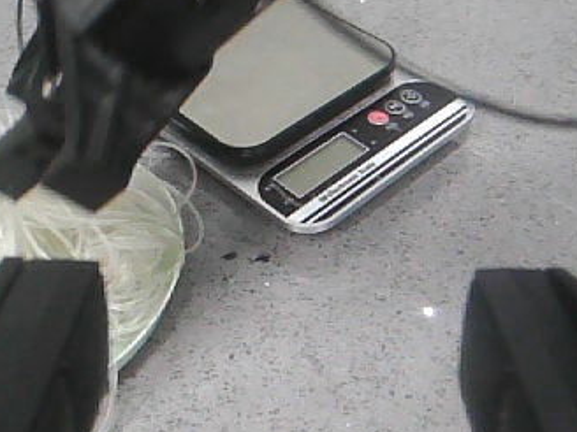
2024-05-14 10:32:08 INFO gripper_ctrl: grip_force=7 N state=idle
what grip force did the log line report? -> 7 N
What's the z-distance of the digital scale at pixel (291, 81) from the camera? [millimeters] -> 498 mm
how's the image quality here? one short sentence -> The image is soft and slightly grainy, with the dark shape at the upper left blurred.
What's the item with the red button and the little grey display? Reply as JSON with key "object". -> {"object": "digital scale"}
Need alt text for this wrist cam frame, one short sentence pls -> Gripper view of a speckled grey surface with a small electronic device and a container of pale, thin strands.
